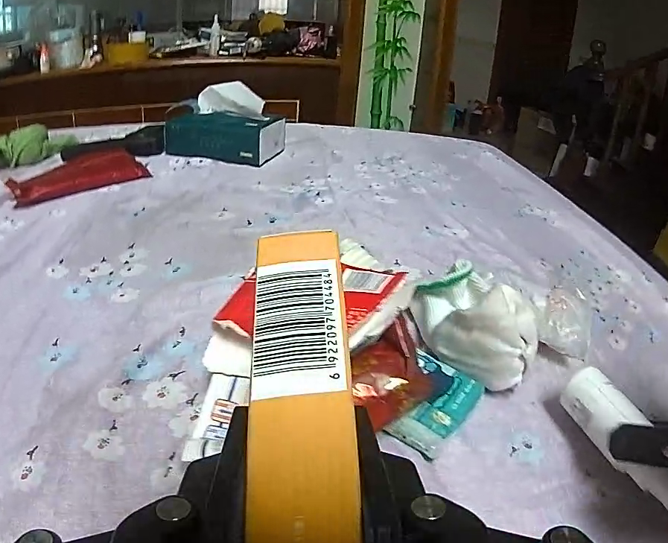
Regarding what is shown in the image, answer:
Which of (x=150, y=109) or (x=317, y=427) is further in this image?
(x=150, y=109)

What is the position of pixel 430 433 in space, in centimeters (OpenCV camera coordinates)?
(4.6, 7.5, 20.4)

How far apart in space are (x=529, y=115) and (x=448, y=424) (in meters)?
3.898

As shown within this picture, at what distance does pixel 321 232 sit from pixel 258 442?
0.066 m

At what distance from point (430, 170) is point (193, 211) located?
0.348 metres

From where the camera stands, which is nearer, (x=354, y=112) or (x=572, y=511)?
(x=572, y=511)

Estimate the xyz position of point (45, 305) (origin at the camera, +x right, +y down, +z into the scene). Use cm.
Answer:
(-20.7, 2.2, 28.4)

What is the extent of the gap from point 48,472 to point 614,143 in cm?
368.9

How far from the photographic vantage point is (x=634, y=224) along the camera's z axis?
90.41 inches

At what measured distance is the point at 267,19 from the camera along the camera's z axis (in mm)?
1073

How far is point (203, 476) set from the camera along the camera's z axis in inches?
3.45

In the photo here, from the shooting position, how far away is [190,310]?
29.9cm

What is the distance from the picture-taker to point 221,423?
198mm

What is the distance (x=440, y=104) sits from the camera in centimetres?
122.1

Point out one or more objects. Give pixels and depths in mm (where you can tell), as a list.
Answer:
- flat orange box (301, 313): 116 mm
- green cloth (21, 145): 523 mm
- purple flowered tablecloth (7, 328): 256 mm
- clear plastic bag (565, 313)
- teal packet (442, 410): 216 mm
- tissue box (226, 138): 557 mm

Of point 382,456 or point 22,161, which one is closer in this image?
point 382,456

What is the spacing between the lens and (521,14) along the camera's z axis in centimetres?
407.6

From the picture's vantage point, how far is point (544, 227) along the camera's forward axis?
0.494 meters
